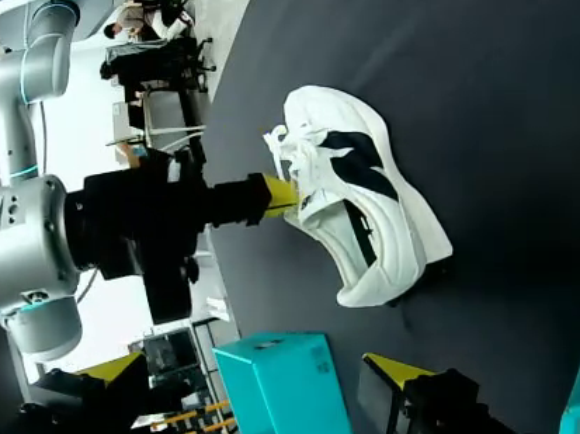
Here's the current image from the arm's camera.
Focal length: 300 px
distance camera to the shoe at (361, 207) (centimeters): 25.9
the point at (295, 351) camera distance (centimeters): 45.4
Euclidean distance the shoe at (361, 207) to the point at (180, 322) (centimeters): 307.7
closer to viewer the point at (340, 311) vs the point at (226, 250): point at (340, 311)
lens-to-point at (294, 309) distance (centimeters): 57.8
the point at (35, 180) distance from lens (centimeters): 15.1
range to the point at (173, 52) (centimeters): 280.8
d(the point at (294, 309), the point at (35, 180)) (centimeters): 51.4
